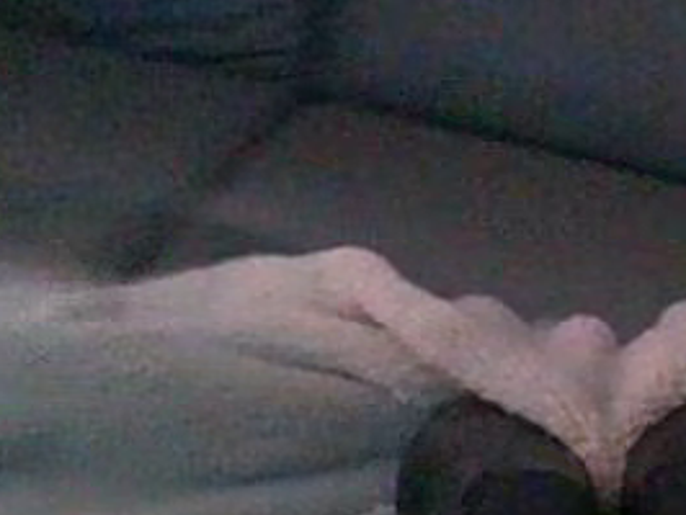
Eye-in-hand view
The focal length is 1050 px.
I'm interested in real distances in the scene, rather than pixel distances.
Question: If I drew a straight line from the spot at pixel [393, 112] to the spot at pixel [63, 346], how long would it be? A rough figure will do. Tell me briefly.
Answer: ~36 in

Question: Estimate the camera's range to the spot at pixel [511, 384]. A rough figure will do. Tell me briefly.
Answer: Looks like 4 in.

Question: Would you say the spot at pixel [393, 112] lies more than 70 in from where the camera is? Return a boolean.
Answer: False

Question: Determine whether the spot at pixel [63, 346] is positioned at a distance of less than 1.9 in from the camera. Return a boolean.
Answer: False

